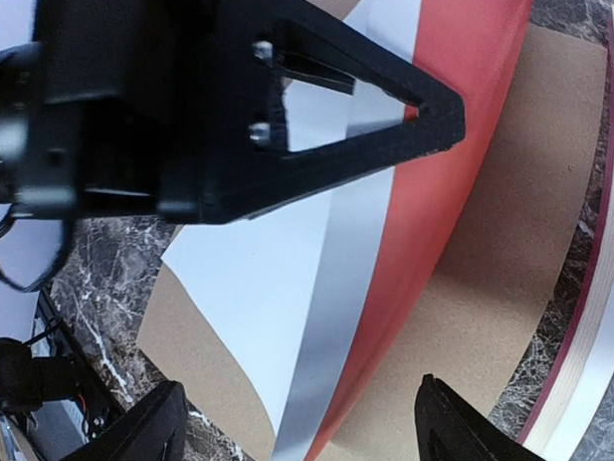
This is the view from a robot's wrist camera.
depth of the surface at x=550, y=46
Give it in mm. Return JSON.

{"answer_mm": 182}

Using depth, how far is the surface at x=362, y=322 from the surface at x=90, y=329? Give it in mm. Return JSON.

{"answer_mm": 412}

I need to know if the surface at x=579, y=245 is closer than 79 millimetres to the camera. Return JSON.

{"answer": false}

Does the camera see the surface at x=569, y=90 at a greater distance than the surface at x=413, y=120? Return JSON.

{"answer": true}

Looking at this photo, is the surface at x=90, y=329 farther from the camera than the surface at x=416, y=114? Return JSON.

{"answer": true}

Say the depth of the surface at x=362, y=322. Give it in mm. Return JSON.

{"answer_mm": 120}

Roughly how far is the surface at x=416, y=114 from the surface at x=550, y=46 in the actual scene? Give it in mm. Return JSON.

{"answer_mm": 195}

